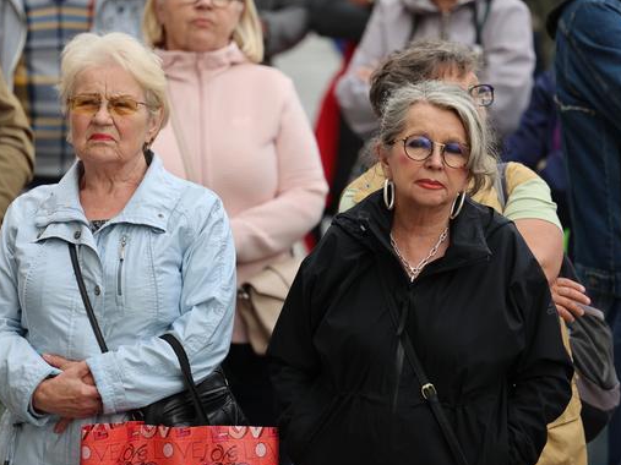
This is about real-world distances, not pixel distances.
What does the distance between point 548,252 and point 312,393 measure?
100cm

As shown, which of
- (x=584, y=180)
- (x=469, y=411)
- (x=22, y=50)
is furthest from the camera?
(x=22, y=50)

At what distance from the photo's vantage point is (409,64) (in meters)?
8.97

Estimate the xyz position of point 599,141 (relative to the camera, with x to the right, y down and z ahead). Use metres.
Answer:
(0.97, -0.31, 10.19)

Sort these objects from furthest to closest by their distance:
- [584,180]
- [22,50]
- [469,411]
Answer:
[22,50] > [584,180] > [469,411]

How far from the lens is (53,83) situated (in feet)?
40.6

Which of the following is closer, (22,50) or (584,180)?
(584,180)

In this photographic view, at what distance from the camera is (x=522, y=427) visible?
7.88 m

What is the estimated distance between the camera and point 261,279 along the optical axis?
10.4 m

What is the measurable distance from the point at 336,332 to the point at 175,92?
2898mm

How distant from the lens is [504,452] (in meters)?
7.79

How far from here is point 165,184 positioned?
8.80 m

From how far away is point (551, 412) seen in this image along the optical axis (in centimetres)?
797

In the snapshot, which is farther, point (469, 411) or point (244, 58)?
point (244, 58)

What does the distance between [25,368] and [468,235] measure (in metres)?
1.32

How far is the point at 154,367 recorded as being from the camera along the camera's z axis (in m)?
8.32

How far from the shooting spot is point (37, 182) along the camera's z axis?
12379 millimetres

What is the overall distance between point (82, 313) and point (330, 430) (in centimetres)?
89

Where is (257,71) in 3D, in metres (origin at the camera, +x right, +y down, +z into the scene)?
(-0.19, -0.58, 10.85)

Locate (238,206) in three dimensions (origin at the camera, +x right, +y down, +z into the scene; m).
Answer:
(-0.25, -0.09, 10.48)

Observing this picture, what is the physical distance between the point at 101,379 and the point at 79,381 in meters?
0.07

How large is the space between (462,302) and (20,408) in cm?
135

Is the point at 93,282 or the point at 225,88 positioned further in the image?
the point at 225,88
